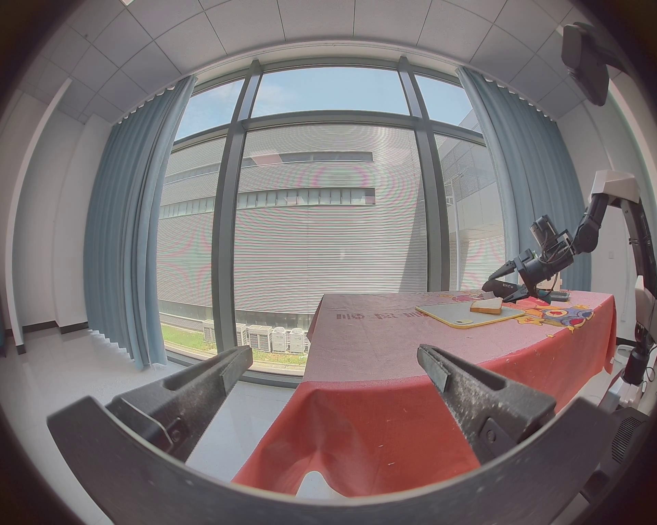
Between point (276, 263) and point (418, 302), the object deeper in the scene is point (276, 263).
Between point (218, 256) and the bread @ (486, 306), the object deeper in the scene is point (218, 256).
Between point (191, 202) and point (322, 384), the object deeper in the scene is point (191, 202).
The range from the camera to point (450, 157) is 114.3 cm.
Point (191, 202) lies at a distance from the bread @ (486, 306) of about 185.9 cm.
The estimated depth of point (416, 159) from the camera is 116.7 cm.
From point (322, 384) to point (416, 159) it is 152.4 cm.
